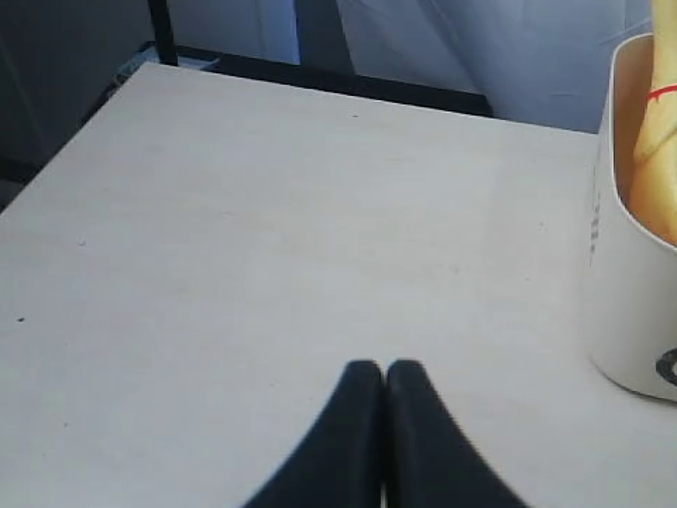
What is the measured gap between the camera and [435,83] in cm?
101.1

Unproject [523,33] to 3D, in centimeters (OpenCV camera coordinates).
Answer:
(21.2, -25.2, 77.5)

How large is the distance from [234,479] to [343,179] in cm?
28.3

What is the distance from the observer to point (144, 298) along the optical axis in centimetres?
53.3

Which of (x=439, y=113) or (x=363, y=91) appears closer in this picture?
(x=439, y=113)

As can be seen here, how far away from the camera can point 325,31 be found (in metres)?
1.014

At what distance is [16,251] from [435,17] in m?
0.602

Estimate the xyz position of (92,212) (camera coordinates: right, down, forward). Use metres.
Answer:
(-0.207, -0.036, 0.600)

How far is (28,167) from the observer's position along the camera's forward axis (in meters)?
1.612

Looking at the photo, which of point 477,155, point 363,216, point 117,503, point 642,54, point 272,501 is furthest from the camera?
point 477,155

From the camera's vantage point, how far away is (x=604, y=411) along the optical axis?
0.455 m

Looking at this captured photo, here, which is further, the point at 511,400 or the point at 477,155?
the point at 477,155

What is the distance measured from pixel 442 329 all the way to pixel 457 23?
509 mm

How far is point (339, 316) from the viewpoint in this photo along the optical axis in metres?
0.515

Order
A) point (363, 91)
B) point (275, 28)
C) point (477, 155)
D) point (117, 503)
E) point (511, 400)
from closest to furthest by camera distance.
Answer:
1. point (117, 503)
2. point (511, 400)
3. point (477, 155)
4. point (363, 91)
5. point (275, 28)

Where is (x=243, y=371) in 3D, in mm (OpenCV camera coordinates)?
(-65, 80, 486)

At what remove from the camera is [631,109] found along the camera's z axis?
52.4cm

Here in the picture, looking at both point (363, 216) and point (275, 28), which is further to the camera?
point (275, 28)

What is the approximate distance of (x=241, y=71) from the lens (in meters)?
1.055

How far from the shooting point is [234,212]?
0.595 metres

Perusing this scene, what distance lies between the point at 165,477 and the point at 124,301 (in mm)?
149

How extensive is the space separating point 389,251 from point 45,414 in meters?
0.268

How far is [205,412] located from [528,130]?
1.324 ft
